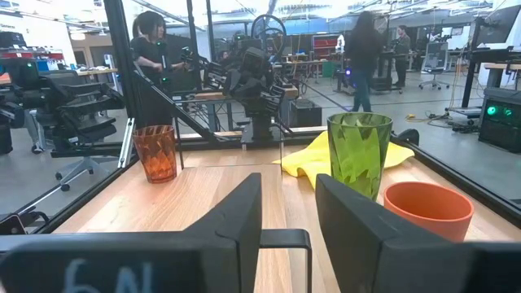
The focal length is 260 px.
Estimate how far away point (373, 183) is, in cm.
40.3
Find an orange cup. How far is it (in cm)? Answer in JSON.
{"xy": [424, 203], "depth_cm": 30.1}
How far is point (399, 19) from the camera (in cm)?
417.6
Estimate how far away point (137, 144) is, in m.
0.550
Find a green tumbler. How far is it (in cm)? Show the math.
Position in the image: (359, 130)
Edges: (329, 147), (384, 159)
Apparent span = sqrt((384 - 329)**2 + (159 - 147)**2) = 56 px
Physical span ~ 8.3 cm
Distance = focal length * physical span / apparent span = 260 * 8.3 / 56 = 38.5 cm
